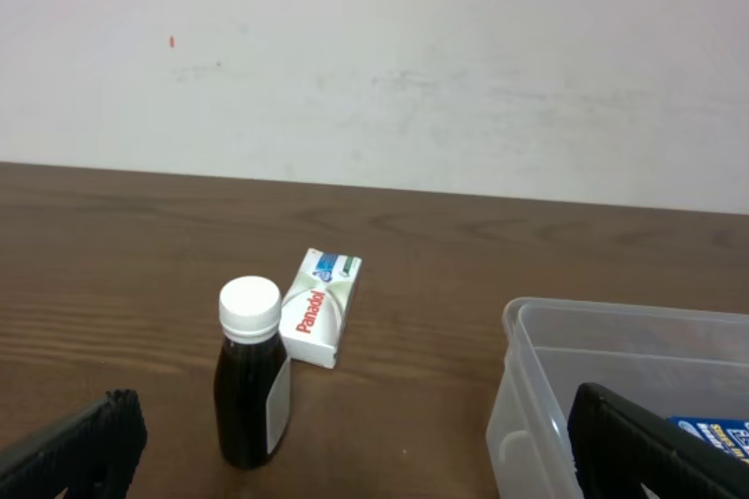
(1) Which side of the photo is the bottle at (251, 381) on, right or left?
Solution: left
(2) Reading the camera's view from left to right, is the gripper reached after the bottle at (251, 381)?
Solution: yes
